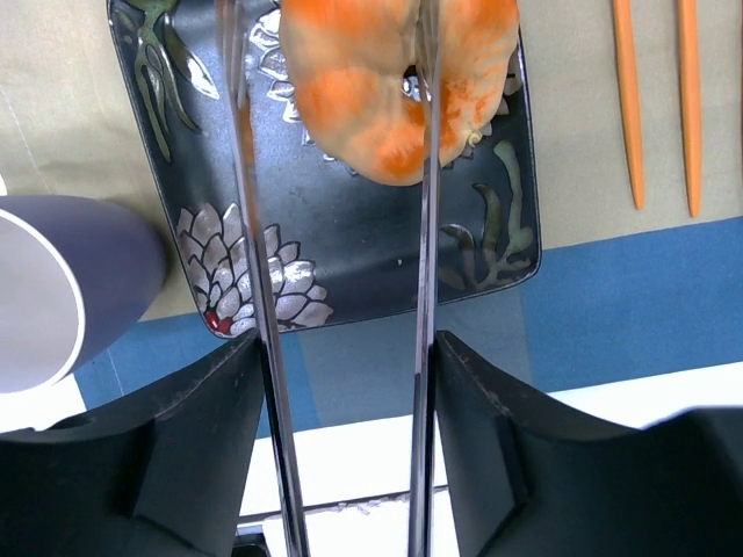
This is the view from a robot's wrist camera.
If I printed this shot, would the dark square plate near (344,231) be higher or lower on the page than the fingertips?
higher

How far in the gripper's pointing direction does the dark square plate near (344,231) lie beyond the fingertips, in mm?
~104 millimetres

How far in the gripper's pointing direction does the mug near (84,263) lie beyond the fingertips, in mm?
~39 millimetres

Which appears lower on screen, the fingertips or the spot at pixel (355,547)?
the spot at pixel (355,547)

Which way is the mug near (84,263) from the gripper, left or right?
left

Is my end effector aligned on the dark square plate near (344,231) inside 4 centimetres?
no

